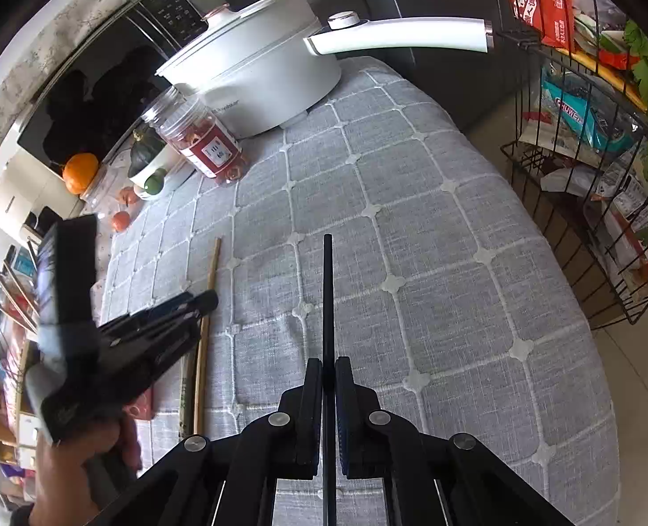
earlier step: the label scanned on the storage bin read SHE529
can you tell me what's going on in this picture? a black gripper is over a table with a grey checked cloth, with a white pot and some jars at the far end, a hand holding another black device on the left, and a wire rack of packets on the right.
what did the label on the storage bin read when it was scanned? SHE529
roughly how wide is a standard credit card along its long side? a standard credit card is about 8.6 centimetres along its long side.
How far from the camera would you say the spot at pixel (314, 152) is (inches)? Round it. Roughly 12 in.
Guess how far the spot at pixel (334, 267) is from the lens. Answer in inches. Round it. It's roughly 9 in from the lens.
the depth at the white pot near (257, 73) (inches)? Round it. Roughly 10 in from the viewpoint.
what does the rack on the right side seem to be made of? black metal wire
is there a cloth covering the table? yes, there is
